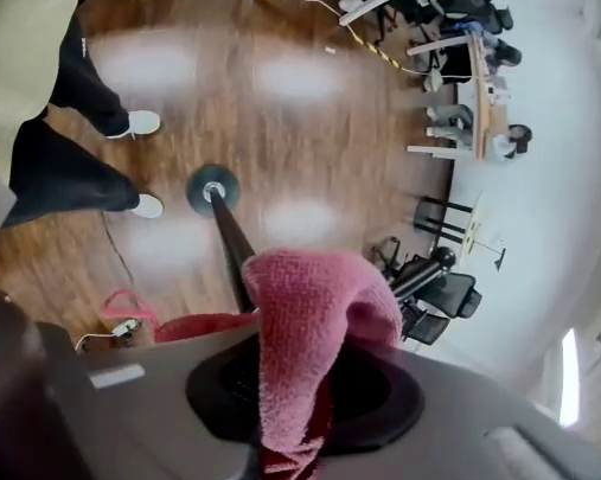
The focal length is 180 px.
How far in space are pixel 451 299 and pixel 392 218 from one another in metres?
1.049

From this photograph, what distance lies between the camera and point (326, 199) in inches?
50.83

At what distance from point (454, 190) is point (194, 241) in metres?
3.334

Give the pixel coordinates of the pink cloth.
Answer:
(305, 311)

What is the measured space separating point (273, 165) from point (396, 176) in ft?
4.180

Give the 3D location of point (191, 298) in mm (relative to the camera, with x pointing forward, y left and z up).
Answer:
(1069, 723, -389)

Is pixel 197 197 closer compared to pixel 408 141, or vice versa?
pixel 197 197

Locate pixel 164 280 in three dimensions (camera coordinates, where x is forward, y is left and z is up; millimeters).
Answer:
(948, 836, -253)

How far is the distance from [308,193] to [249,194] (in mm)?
406

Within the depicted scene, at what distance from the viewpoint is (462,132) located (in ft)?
4.327

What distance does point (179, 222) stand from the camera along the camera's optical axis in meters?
0.888

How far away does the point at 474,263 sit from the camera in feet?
6.834

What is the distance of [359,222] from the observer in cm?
155.1

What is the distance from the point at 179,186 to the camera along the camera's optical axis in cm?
82.2

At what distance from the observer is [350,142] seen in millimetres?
1204

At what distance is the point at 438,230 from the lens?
1.897 meters

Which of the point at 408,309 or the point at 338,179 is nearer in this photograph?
the point at 338,179

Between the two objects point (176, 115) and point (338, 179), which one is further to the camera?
point (338, 179)
